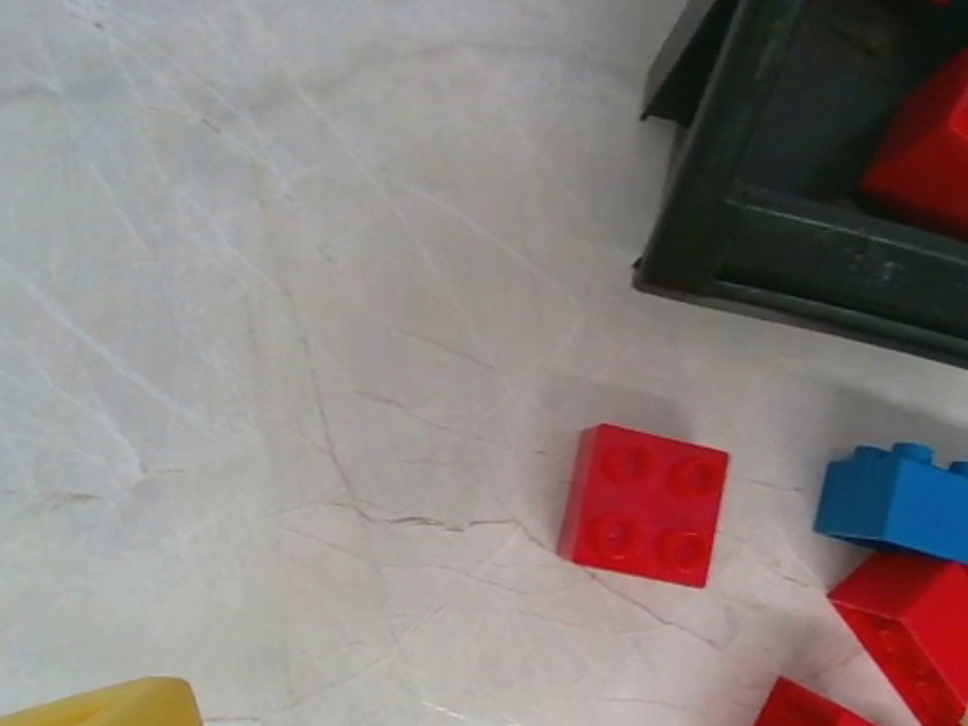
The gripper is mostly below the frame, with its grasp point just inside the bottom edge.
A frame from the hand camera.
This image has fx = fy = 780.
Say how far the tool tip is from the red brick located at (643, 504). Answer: 83 mm.
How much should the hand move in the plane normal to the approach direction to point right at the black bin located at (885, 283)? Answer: Right: 70 mm, up: 24 mm.
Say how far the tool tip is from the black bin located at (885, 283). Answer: 128 mm.
